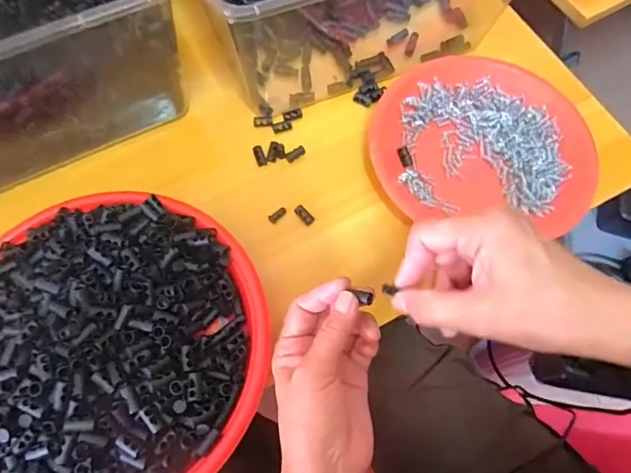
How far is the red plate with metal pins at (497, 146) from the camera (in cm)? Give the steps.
Edges: (368, 149), (597, 149)
True size ≈ 20.9 cm
Size in pixels = 597 - 368 = 229 px
Focal length ≈ 440 px
Distance from the camera = focal length · true size / size in pixels = 440 · 20.9 / 229 = 40.2 cm
